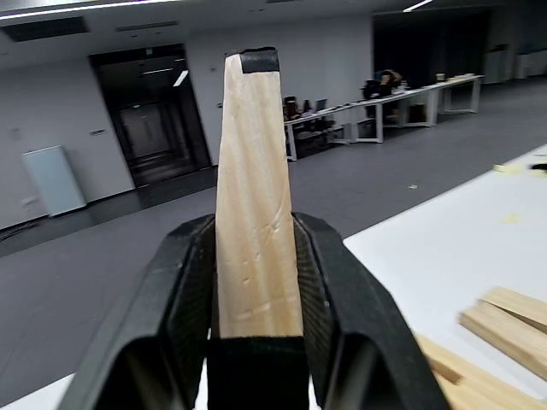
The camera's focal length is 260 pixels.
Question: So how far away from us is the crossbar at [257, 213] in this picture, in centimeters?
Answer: 8.8 cm.

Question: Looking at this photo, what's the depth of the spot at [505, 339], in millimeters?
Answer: 290 mm.

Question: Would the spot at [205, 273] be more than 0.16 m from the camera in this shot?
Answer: No.

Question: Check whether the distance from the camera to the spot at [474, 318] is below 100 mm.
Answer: No.

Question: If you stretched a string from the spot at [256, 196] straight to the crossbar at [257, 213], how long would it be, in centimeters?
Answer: 0.6 cm.

